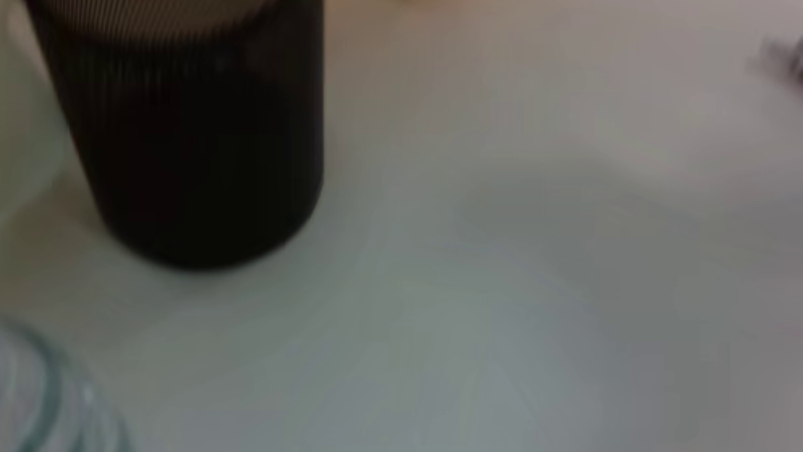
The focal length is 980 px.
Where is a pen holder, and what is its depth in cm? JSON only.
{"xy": [180, 107], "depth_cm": 25.3}
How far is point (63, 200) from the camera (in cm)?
33.9
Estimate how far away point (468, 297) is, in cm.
31.3
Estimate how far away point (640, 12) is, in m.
0.364
